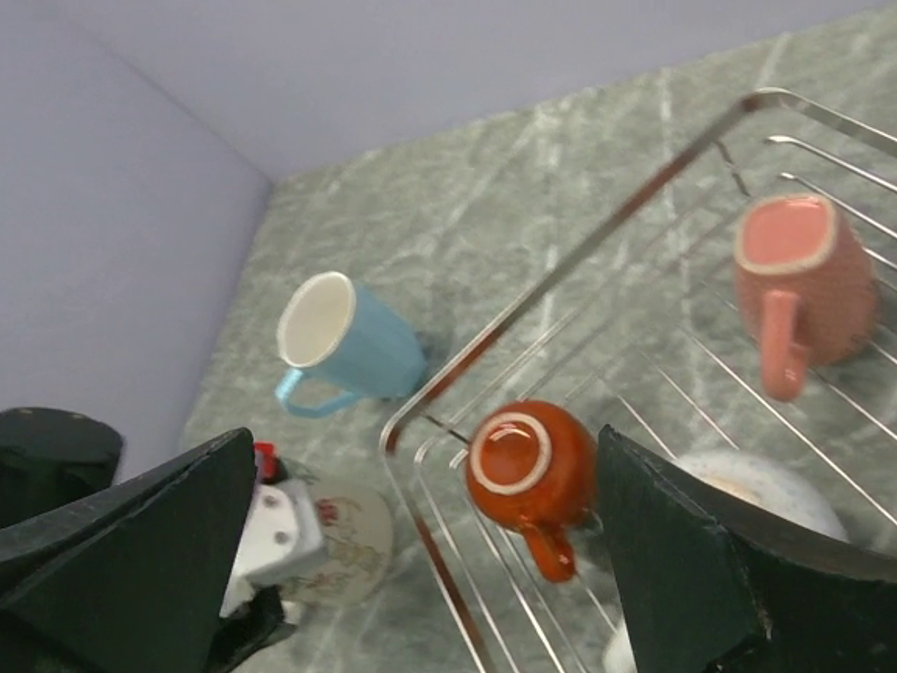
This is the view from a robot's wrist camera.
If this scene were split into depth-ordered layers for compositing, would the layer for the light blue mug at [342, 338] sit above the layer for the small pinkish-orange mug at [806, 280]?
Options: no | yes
no
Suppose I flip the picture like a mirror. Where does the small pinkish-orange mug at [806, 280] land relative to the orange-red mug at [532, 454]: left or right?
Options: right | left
left
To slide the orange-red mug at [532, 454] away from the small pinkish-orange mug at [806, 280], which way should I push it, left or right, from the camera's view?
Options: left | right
left
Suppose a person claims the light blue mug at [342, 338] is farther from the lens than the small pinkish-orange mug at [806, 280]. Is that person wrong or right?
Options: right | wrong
right
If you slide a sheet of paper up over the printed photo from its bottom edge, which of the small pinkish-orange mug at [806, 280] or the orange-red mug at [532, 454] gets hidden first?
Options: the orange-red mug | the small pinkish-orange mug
the orange-red mug
